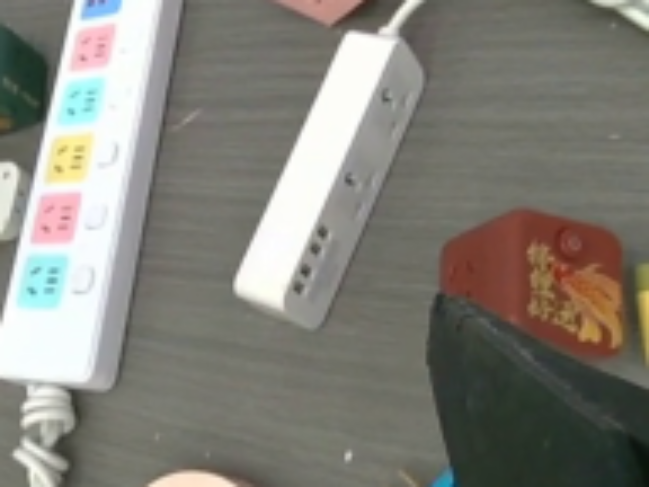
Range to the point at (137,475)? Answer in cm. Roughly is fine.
~47 cm.
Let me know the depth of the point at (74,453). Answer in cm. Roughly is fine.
~49 cm.
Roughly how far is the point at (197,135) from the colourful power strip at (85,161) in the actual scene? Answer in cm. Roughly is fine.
~7 cm.
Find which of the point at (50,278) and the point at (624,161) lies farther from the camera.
The point at (50,278).
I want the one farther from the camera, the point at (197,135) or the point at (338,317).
The point at (197,135).
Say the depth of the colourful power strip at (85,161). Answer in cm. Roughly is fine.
~53 cm.
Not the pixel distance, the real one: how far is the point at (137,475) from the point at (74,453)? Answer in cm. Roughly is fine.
~5 cm.
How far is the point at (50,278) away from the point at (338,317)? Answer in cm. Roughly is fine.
~18 cm.
